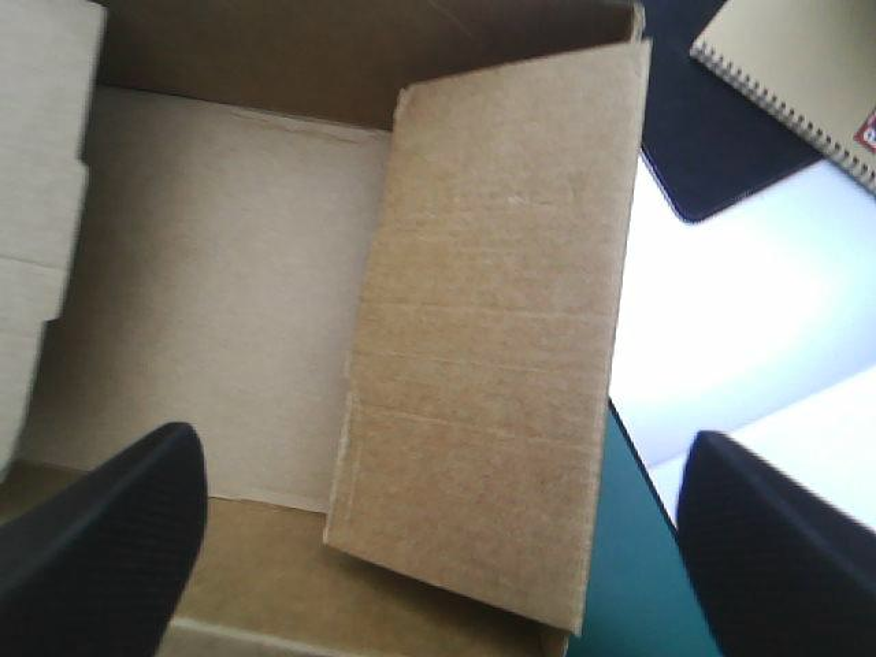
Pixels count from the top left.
Lateral offset, tool tip to the spiral notebook at x=808, y=82? Roughly is fine. Reply in plain English.
=> About 9 inches to the right, I think.
How far ahead of your fingertips is the spiral notebook at x=808, y=82, counting only the way the gripper faces? Roughly is fine. Reply in plain English.
=> 14 inches along the approach axis.
Give the vertical distance between the gripper's pointing direction and the spiral notebook at x=808, y=82 in the hand-mounted camera view. Roughly is fine. Reply in plain English.
=> It's 2 inches up.
